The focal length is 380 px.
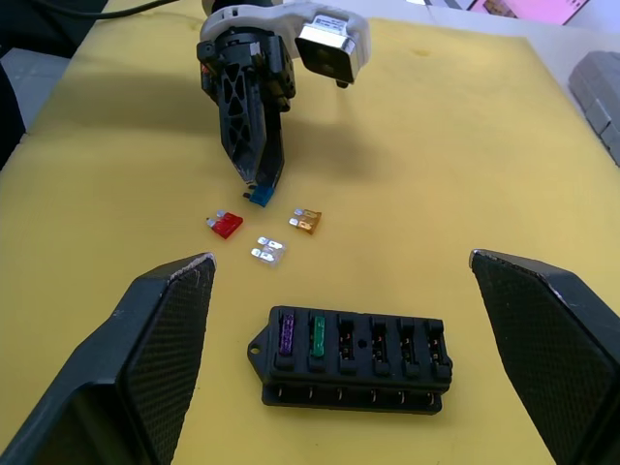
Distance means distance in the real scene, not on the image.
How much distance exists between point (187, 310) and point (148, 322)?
1.7 cm

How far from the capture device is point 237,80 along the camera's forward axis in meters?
0.24

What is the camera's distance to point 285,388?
0.18 meters

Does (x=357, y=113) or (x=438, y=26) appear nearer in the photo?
(x=357, y=113)

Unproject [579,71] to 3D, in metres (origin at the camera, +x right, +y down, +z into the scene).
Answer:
(0.309, -0.186, 0.432)

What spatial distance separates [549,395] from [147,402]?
2.88 inches

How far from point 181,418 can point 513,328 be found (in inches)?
2.91

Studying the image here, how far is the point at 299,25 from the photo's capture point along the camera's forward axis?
0.26 metres

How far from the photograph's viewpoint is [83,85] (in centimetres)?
30.8

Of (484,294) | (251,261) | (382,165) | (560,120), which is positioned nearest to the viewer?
(484,294)

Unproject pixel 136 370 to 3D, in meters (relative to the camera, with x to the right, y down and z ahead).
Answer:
(-0.028, 0.022, 0.059)

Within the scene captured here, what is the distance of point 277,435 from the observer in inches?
7.04

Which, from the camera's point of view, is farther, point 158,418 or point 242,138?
point 242,138

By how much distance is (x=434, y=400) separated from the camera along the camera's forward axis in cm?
19.3

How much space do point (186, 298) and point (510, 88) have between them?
0.45m

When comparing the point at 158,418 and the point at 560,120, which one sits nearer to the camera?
the point at 158,418

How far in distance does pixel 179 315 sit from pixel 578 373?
0.241 feet

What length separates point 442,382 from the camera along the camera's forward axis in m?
0.18

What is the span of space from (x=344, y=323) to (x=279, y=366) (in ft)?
0.13

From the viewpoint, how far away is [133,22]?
37.3 cm

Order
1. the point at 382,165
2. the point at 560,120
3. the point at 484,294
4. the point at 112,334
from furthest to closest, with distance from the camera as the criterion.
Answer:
the point at 560,120 → the point at 382,165 → the point at 484,294 → the point at 112,334

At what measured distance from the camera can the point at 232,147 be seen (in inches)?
9.63

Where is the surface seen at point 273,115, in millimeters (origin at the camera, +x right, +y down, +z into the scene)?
(-30, -88, 288)
